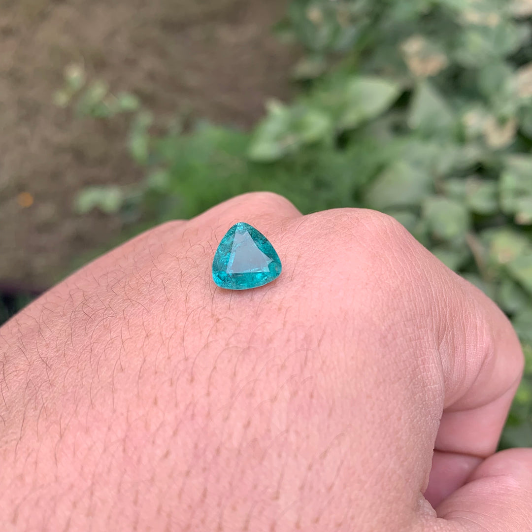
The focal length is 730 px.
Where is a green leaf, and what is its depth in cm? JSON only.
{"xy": [357, 99], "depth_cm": 44.7}
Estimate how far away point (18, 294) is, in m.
0.530
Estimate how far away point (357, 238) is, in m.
0.265
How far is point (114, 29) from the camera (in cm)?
60.5
